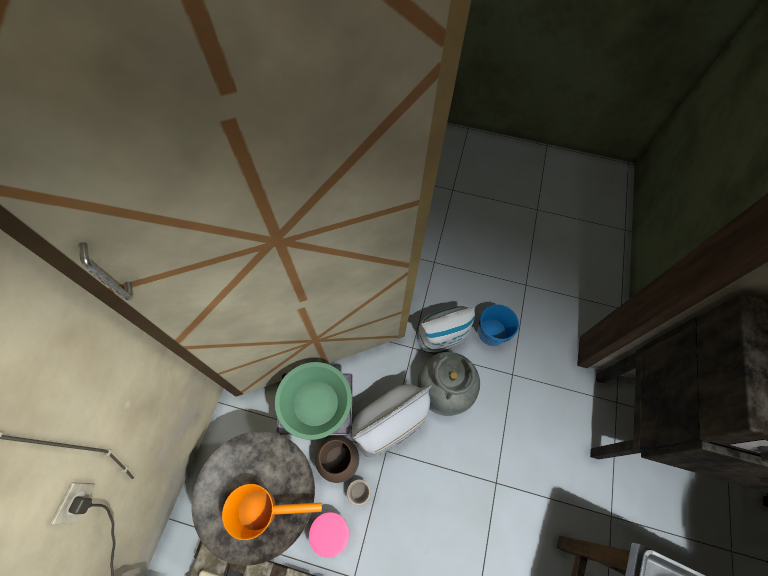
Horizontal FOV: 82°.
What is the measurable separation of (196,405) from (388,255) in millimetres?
881

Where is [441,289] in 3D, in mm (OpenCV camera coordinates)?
(242, 6, 1877)

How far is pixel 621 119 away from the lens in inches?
78.57

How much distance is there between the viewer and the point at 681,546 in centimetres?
149.6

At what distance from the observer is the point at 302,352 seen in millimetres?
1497

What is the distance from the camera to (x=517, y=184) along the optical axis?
2.12 m

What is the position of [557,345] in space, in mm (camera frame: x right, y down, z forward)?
(695, 230, 1784)

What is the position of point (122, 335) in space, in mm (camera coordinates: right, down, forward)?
(-598, 109, 1018)

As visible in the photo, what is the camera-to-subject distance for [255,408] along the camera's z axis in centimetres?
165.5

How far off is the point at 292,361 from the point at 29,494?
0.79 metres

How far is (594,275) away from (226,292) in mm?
1571

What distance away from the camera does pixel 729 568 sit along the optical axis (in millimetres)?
1472

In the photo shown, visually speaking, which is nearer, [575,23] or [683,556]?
[683,556]

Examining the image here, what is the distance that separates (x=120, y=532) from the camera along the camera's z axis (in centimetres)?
122.1

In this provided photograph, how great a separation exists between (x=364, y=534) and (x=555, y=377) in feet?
2.97

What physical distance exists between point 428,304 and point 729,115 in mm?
1220

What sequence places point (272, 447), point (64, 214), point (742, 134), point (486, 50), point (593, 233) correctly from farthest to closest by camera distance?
1. point (593, 233)
2. point (486, 50)
3. point (742, 134)
4. point (272, 447)
5. point (64, 214)

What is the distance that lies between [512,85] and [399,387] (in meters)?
1.44

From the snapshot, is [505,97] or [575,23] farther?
[505,97]

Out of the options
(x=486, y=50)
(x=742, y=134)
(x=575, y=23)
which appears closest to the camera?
(x=742, y=134)

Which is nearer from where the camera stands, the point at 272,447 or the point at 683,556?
the point at 272,447

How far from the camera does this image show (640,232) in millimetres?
1931

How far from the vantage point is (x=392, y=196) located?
34.89 inches
